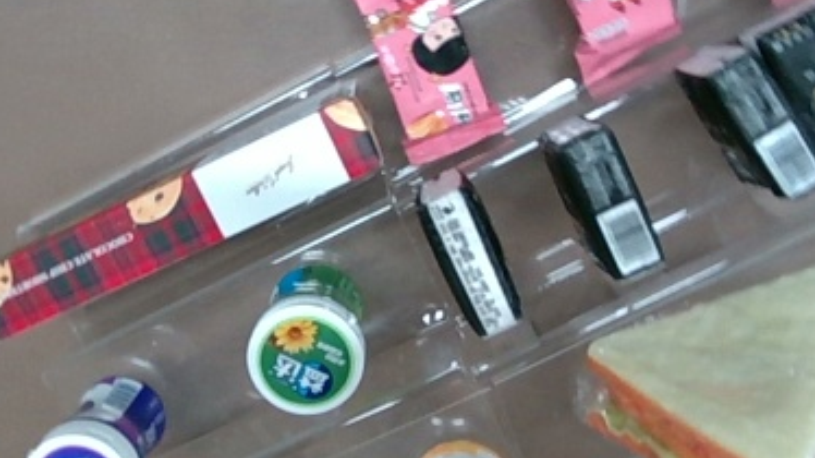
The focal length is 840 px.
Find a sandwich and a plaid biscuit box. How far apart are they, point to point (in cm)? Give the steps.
Sandwich: pixel (750, 391), depth ≈ 32.8 cm
Plaid biscuit box: pixel (319, 151), depth ≈ 43.0 cm
Difference in the image plane ≈ 19.8 cm
Depth difference = 43.0 - 32.8 = 10.2 cm
Straight-line distance = √(difference in the image plane² + depth difference²) = √(19.8² + 10.2²) = 22.3 cm
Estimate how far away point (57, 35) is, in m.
0.55
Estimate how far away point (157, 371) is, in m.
0.51
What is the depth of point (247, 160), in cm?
43.4
